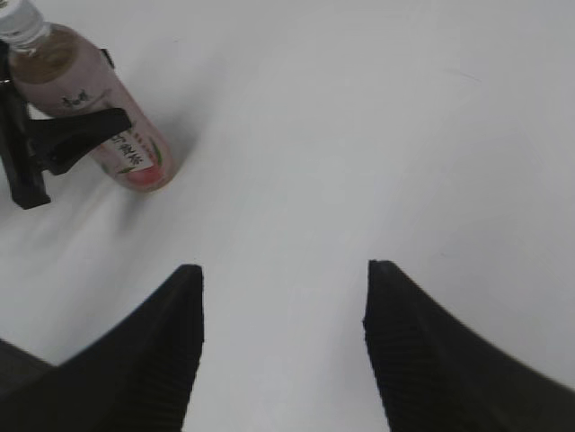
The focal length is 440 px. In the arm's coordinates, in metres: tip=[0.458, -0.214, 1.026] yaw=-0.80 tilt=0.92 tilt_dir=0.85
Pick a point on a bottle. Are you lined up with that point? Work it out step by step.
Bottle: at (60, 72)
Spot straight below the gripper: (317, 385)
Error right in the image ≈ -0.153 m
Error up in the image ≈ 0.177 m
Image right, in the arm's axes = (cos(yaw), sin(yaw)) = (cos(-0.80), sin(-0.80)) = (0.697, -0.717)
Image up, in the arm's axes = (-sin(yaw), cos(yaw)) = (0.717, 0.697)
Move = error right · image right + error up · image up = -0.153 · (0.697, -0.717) + 0.177 · (0.717, 0.697) = (0.020, 0.233) m
New position = tip + move = (0.458, -0.214) + (0.020, 0.233) = (0.478, 0.019) m
Distance to move = √(0.020² + 0.233²) = 0.234 m
Lined up (within 0.02 m)? 0.234 ≥ 0.02, so no
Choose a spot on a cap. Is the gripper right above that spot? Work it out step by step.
Cap: at (21, 18)
Spot straight below the gripper: (317, 385)
Error right in the image ≈ -0.158 m
Error up in the image ≈ 0.185 m
Image right, in the arm's axes = (cos(yaw), sin(yaw)) = (cos(-0.80), sin(-0.80)) = (0.697, -0.717)
Image up, in the arm's axes = (-sin(yaw), cos(yaw)) = (0.717, 0.697)
Move = error right · image right + error up · image up = -0.158 · (0.697, -0.717) + 0.185 · (0.717, 0.697) = (0.023, 0.242) m
New position = tip + move = (0.458, -0.214) + (0.023, 0.242) = (0.481, 0.028) m
Distance to move = √(0.023² + 0.242²) = 0.243 m
Lined up (within 0.02 m)? 0.243 ≥ 0.02, so no
